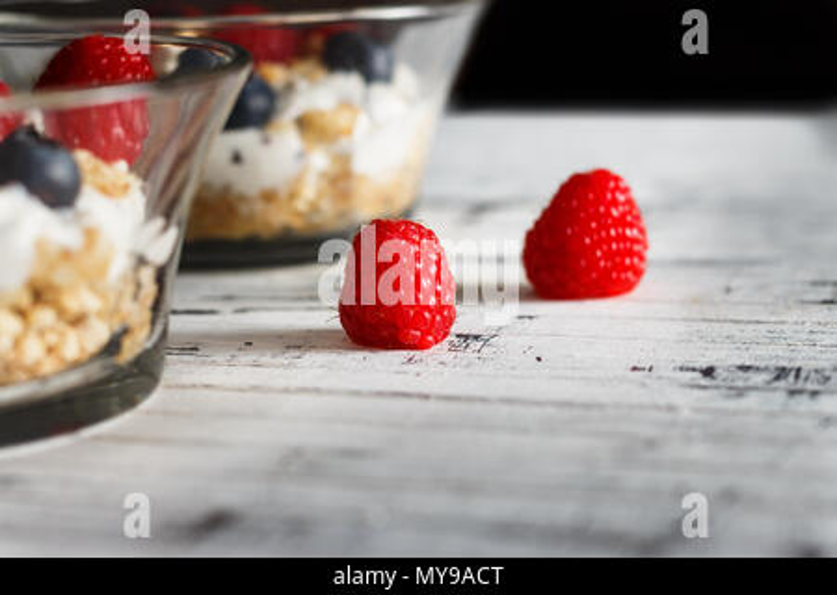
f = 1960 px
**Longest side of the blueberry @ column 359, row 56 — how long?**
0.015 m

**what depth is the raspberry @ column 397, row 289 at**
0.355 m

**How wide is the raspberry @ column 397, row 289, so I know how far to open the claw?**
0.020 m

